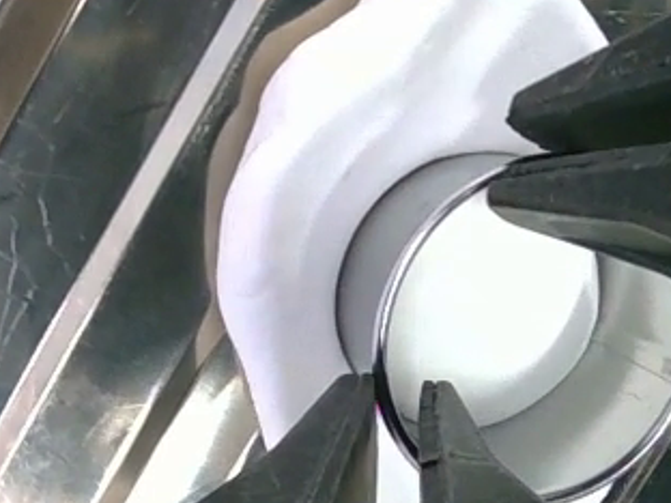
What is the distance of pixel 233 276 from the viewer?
0.161 meters

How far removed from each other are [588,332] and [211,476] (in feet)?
0.256

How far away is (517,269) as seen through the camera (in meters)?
0.164

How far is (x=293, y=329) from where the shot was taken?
0.536ft

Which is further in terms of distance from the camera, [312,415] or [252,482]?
[312,415]

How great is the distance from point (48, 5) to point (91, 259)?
42 millimetres

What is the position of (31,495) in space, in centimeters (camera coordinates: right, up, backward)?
(-5.5, -4.5, -17.6)

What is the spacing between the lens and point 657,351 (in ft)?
0.546

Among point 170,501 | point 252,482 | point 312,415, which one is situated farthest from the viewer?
point 170,501

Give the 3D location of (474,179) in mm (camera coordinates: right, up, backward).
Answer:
(23, 12, -155)

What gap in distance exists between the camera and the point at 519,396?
0.173 meters

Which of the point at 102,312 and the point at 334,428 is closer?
the point at 334,428

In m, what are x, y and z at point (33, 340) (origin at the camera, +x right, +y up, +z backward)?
(-0.052, -0.016, -0.168)

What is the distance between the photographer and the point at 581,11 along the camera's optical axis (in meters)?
0.158

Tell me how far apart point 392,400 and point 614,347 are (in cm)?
4.5

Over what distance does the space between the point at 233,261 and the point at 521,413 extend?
0.061 m

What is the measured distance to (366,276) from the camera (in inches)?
6.27

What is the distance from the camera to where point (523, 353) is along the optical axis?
17.1 cm

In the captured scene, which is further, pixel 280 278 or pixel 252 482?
pixel 280 278

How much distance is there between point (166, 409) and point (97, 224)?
0.037 metres

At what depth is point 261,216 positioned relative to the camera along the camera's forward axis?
0.158 metres

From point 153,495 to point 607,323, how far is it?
9.3cm

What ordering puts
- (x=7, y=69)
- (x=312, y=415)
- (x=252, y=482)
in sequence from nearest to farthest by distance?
(x=252, y=482), (x=312, y=415), (x=7, y=69)
